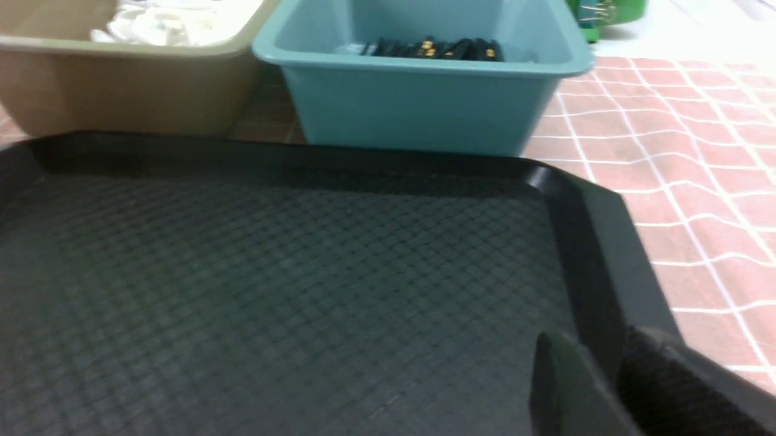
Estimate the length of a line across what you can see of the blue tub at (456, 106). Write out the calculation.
Real size ≈ 18.5 cm
Opposite edges: (285, 77), (562, 77)
Apparent size = 562 - 285 = 277 px
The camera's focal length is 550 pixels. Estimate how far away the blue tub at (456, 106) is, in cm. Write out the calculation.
Distance from the camera = focal length · real size / apparent size = 550 · 18.5 / 277 = 36.7 cm
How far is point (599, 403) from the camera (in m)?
0.087
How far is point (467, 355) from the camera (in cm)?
28.9
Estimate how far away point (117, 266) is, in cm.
32.9
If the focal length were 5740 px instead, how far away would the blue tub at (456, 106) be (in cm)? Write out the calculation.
Distance from the camera = focal length · real size / apparent size = 5740 · 18.5 / 277 = 383.4 cm
